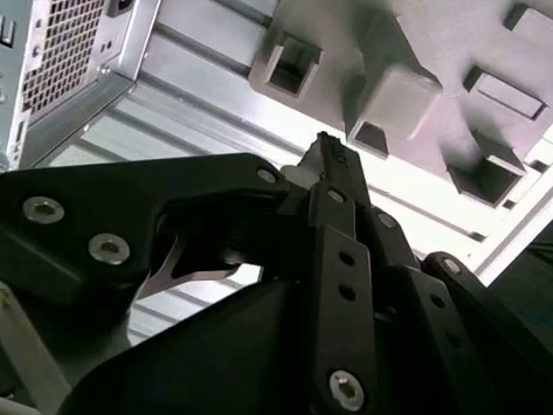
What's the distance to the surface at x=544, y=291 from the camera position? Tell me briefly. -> Around 142 cm.
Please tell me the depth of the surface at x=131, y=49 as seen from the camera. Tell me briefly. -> It's about 33 cm away.
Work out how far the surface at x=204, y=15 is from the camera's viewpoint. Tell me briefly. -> Around 32 cm.
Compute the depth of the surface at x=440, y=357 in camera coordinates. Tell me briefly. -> Around 8 cm.
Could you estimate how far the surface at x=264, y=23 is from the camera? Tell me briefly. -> It's about 32 cm away.
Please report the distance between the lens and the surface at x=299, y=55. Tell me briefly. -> Somewhere near 32 cm.
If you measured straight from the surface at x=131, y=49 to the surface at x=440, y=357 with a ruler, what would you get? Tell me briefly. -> Estimated: 32 cm.
